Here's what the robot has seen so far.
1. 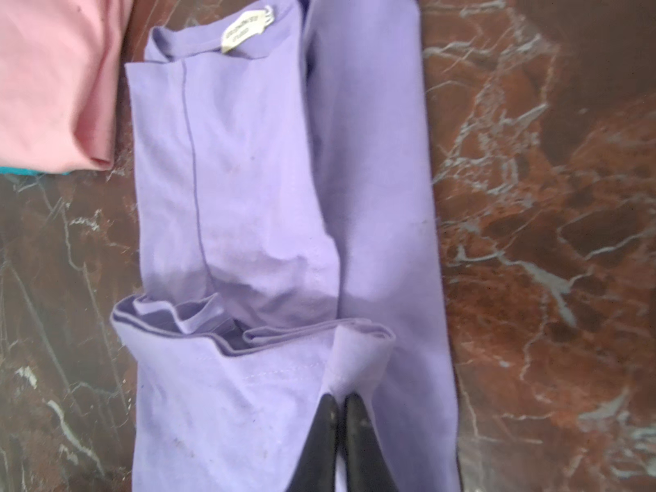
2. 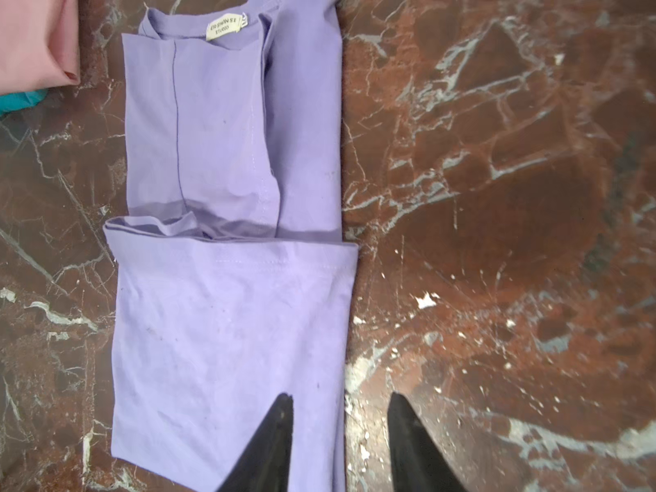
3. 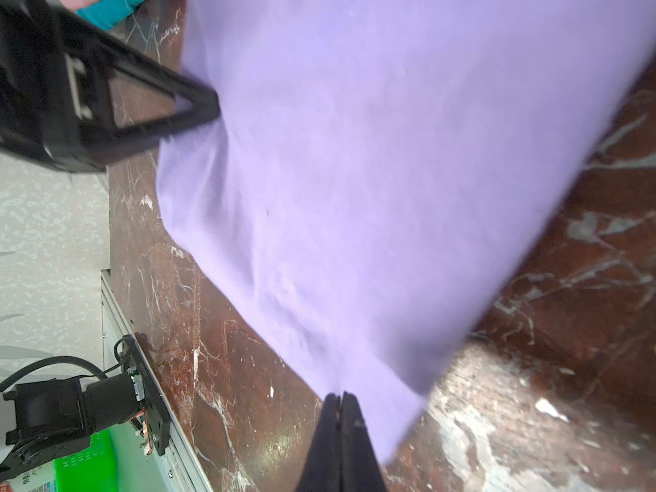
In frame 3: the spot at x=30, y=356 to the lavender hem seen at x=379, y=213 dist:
84.5 centimeters
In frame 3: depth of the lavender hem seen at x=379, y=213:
11.8 centimeters
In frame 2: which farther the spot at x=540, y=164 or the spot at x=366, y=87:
the spot at x=366, y=87
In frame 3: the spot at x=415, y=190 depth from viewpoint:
10.9 centimeters
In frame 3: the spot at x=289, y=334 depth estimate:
18.3 centimeters
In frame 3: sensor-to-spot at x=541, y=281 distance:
9.4 centimeters
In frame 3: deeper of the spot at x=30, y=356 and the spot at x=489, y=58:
the spot at x=30, y=356
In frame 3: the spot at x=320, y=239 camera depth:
14.1 centimeters
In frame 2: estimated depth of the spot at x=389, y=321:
19.6 centimeters
